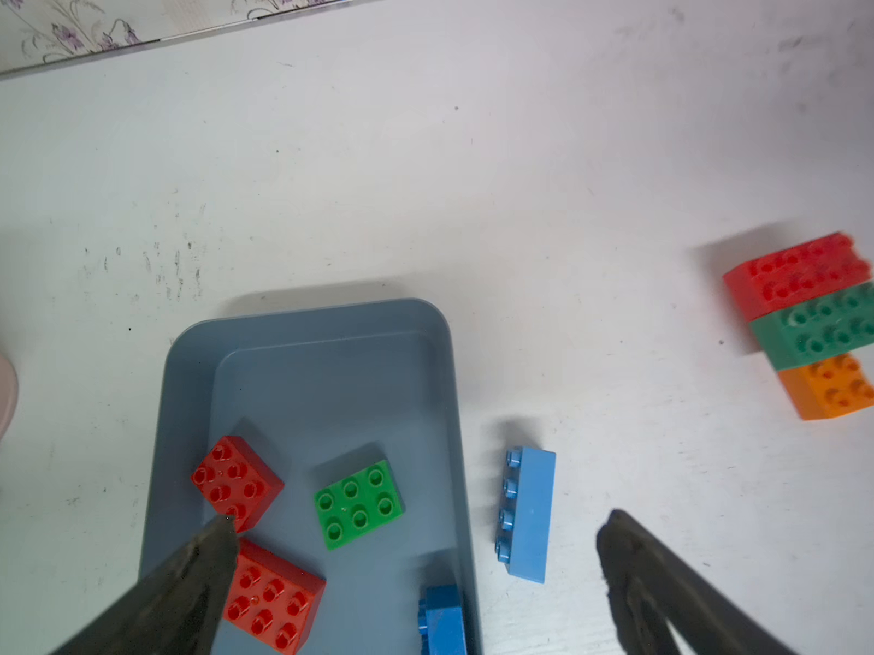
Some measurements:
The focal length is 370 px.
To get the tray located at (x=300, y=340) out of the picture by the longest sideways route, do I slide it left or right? right
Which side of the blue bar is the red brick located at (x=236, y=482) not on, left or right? right
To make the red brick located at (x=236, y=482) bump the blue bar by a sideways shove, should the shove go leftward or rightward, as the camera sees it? rightward
